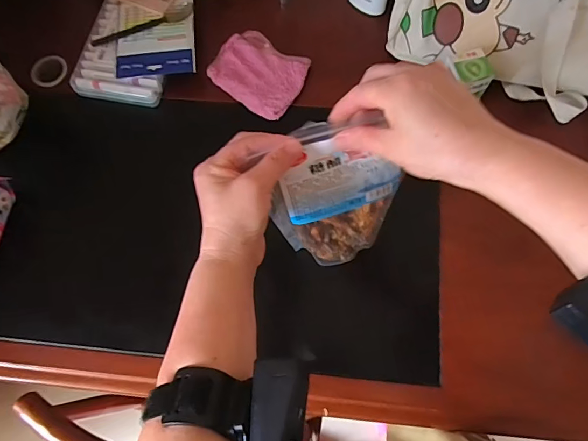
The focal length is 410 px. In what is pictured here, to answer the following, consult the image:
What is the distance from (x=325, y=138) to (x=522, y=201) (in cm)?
16.2

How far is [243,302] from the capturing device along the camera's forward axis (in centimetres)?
31.7

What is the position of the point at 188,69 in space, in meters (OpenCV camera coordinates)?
(-0.155, -0.222, 0.607)

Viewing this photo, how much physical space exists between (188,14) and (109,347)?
1.602 ft

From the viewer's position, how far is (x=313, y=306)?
72.7cm

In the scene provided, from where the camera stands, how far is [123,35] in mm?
616

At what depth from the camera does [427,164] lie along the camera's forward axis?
298 millimetres

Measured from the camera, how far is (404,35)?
1.919 feet

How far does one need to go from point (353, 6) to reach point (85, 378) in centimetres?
65.8

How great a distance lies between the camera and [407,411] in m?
0.498

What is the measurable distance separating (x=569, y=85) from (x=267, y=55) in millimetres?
424

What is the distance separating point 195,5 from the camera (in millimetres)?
647

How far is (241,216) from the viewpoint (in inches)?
12.71

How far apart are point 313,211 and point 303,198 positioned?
24 mm

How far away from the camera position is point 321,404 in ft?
1.646

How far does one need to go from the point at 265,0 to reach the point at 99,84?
0.290m

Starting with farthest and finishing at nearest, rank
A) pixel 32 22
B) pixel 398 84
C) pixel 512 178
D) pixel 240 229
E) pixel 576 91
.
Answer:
1. pixel 32 22
2. pixel 576 91
3. pixel 240 229
4. pixel 398 84
5. pixel 512 178

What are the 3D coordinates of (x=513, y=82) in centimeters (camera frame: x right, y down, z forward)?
(30.9, -19.4, 58.4)

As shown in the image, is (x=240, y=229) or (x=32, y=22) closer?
(x=240, y=229)

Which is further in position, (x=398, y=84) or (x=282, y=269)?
(x=282, y=269)

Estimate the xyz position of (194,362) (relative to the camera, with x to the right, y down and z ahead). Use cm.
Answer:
(-6.6, 9.5, 27.6)

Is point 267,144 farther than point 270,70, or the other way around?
point 270,70

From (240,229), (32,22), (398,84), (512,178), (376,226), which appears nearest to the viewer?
(512,178)
